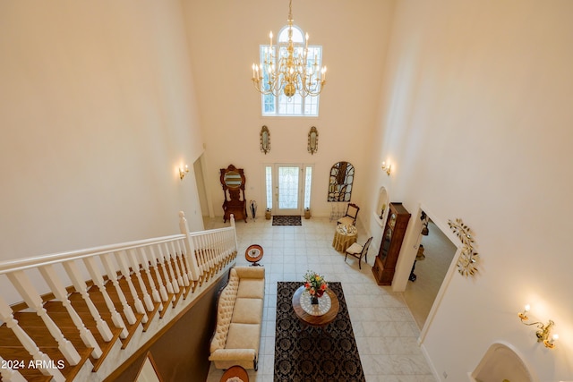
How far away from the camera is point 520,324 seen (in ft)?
9.32

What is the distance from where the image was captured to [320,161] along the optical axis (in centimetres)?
868

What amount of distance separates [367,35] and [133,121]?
6.42m

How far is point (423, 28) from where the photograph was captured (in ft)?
16.8

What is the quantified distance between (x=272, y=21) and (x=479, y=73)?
17.8ft

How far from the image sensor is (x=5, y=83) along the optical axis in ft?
7.53

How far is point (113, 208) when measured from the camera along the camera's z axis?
368cm

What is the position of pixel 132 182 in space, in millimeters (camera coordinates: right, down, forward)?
(-2597, -136, 4199)

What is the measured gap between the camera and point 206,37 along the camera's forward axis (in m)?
6.88

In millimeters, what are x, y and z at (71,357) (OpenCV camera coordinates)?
(-1576, 1218, 1816)

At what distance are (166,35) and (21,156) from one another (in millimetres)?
4531

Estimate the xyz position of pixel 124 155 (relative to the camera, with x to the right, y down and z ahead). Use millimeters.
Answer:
(-2636, -581, 4027)

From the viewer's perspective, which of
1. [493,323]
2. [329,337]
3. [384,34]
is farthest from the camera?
[384,34]

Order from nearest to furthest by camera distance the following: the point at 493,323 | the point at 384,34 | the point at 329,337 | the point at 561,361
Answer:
the point at 561,361 → the point at 493,323 → the point at 329,337 → the point at 384,34

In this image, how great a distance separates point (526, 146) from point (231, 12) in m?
7.14

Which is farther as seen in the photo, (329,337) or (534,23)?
(329,337)

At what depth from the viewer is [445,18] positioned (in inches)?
172

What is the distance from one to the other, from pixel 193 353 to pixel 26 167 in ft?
11.5

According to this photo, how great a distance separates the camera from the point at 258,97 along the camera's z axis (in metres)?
7.68

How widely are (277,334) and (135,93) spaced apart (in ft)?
18.0

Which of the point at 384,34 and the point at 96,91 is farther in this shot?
the point at 384,34

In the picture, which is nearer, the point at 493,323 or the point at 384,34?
the point at 493,323

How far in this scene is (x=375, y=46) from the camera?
709 cm
